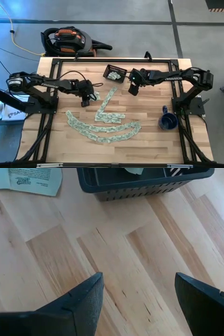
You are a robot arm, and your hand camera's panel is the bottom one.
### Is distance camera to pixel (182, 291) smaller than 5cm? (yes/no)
no

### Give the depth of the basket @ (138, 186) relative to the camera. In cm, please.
12.2cm

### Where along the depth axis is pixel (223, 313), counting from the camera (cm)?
5.7cm

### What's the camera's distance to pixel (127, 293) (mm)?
162mm

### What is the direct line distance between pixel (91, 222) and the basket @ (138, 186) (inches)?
2.6in

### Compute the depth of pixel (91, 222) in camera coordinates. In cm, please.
16.9cm

